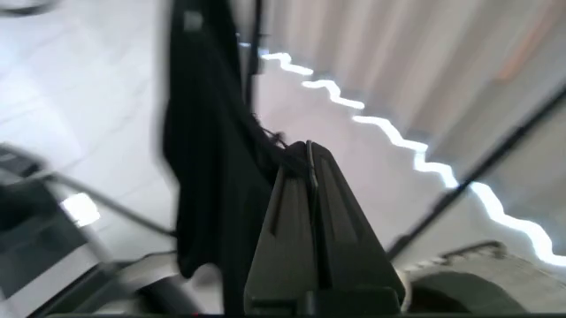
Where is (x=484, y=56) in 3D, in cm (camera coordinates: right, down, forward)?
(76.5, -38.1, 106.3)

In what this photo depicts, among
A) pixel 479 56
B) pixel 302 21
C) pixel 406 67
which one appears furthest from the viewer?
pixel 302 21

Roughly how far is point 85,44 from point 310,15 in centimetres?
134.2

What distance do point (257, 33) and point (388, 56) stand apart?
0.77 metres

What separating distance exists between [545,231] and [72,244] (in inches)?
66.04

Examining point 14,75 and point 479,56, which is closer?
point 479,56

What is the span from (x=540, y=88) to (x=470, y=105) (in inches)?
9.07

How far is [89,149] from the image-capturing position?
4.074 ft

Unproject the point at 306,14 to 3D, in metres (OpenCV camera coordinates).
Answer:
(0.135, -0.777, 1.539)

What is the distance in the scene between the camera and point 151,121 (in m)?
1.39

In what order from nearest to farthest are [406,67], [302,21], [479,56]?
[479,56] < [406,67] < [302,21]

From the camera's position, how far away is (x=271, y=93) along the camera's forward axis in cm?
162.2

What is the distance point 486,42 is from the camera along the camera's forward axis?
1.03 metres

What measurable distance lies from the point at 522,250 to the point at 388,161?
2.100 feet

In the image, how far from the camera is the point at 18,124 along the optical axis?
127.5cm

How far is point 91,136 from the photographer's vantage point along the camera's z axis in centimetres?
128.6

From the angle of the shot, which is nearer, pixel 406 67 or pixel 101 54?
pixel 406 67

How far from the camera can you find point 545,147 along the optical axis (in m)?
1.09

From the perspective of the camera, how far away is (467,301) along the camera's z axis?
815mm

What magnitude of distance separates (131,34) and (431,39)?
5.700 feet

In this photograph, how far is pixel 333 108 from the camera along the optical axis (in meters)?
1.59

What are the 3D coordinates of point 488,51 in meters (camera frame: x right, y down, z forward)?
(0.766, -0.393, 1.041)

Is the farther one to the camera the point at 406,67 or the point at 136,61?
the point at 136,61
